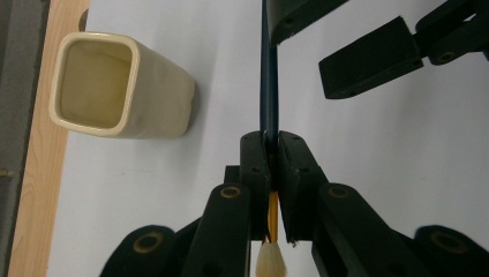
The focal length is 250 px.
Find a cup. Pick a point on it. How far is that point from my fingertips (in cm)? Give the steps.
Where the fingertips would meet: pixel (266, 155), depth ≈ 11.4 cm
Cup: pixel (135, 111), depth ≈ 19.5 cm
Forward = object depth - fingertip depth = 19.5 - 11.4 = 8.1 cm
Right of the fingertips ≈ -9.5 cm
Down from the fingertips ≈ -2.9 cm
Distance = √(forward² + right² + down²) = √(8.1² + (-9.5)² + (-2.9)²) = 12.8 cm
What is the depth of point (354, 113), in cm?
25.0
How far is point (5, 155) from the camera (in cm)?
118.4
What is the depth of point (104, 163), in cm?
32.3
